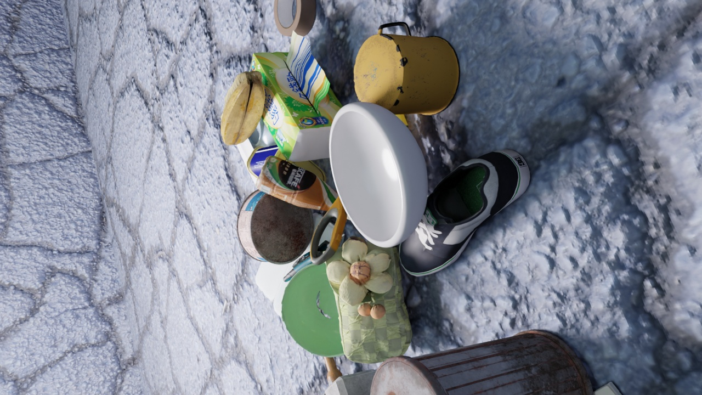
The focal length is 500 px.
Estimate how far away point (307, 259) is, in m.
0.838
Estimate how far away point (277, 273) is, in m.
0.912
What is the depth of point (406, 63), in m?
0.586
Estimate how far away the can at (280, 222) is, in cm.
85.4
